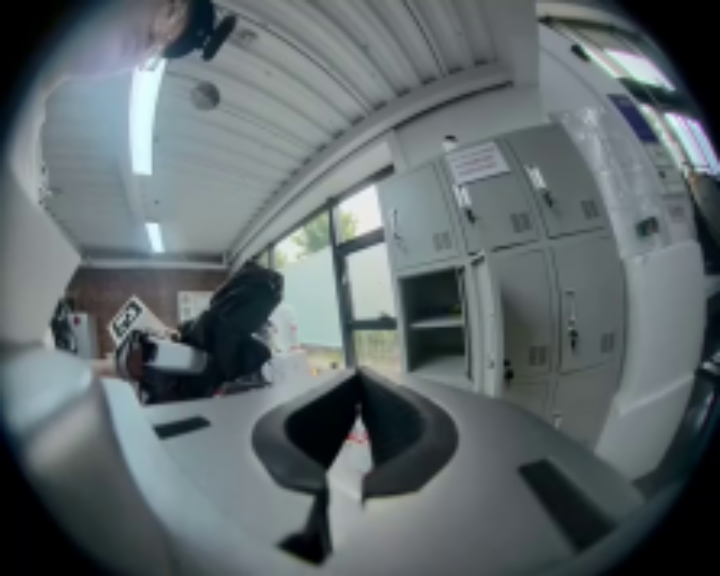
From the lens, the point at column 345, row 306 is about 1.76 m away.
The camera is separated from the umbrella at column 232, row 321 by 0.18 m.
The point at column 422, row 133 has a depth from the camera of 1.02 m.
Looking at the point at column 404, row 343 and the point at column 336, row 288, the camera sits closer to the point at column 404, row 343.
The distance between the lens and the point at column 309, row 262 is 2.21 m.
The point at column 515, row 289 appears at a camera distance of 0.45 m.
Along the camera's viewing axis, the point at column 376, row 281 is 1.61 m out.
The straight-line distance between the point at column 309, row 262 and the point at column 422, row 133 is 1.89 m.
